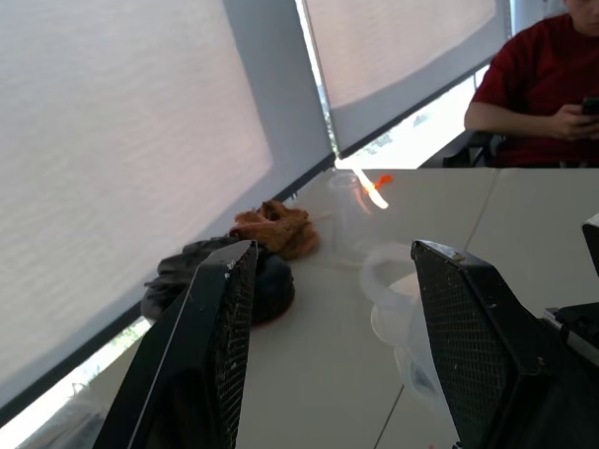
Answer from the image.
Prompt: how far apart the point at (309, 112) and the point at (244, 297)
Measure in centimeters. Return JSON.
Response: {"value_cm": 113.9}

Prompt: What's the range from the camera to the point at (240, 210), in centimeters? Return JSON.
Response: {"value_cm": 100.5}

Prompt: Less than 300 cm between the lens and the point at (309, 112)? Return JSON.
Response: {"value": true}

